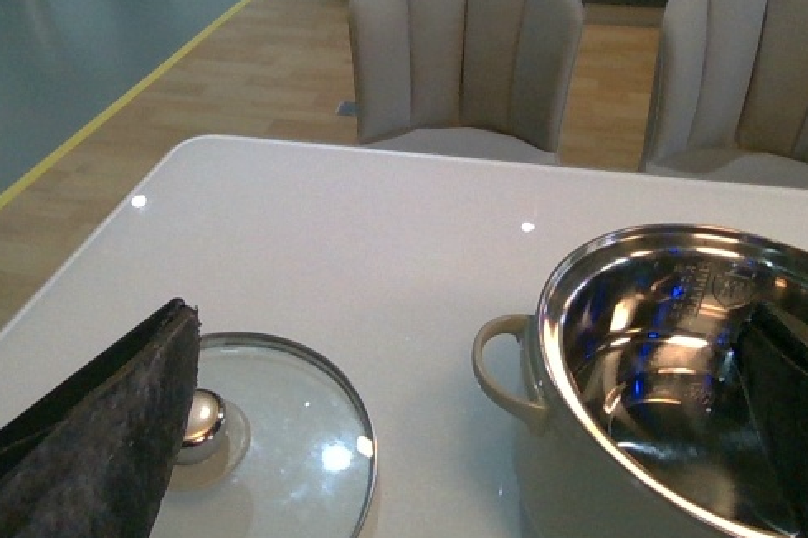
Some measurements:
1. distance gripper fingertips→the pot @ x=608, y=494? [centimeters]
about 27 centimeters
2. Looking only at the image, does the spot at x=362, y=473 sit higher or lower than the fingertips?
lower
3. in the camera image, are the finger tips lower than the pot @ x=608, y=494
no
